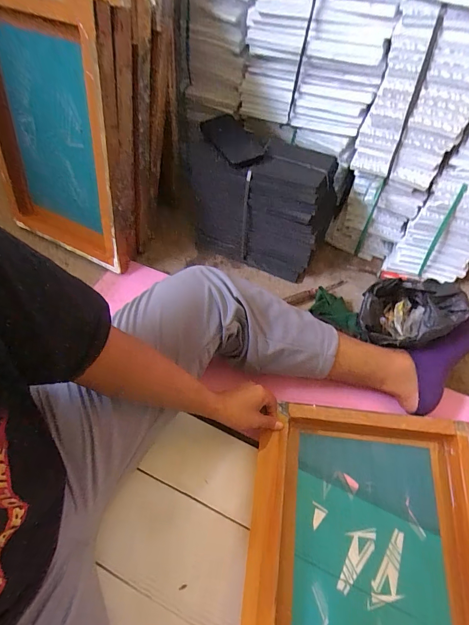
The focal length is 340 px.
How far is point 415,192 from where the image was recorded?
709 mm

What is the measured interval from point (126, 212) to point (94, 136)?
0.547 ft

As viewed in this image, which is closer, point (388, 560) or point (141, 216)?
point (388, 560)

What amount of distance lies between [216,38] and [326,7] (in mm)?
227

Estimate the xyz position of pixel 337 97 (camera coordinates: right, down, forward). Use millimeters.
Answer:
(206, -424, 746)

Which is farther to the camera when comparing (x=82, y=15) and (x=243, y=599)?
(x=82, y=15)

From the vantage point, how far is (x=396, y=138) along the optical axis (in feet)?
2.14

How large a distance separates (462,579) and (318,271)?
2.192ft

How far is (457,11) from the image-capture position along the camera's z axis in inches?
20.33

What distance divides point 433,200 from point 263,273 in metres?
0.38

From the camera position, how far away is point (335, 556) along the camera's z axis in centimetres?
50.9

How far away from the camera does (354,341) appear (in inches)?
26.10

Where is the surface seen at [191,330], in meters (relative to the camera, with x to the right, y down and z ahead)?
(-0.075, 0.036, 0.587)

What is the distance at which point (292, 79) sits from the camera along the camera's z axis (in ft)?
2.46

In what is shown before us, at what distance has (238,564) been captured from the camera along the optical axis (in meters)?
0.50

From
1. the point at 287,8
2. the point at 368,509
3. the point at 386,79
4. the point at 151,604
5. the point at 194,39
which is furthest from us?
the point at 194,39

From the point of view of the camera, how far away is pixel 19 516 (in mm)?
307

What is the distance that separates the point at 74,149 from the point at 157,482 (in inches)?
27.93

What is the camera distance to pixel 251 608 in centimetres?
46.4

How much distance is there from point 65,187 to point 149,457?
25.88 inches

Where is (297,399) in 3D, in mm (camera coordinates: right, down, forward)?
(121, 172, 633)

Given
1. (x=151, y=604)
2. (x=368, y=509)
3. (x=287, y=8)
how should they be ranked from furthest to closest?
1. (x=287, y=8)
2. (x=368, y=509)
3. (x=151, y=604)

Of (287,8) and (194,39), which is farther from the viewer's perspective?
(194,39)
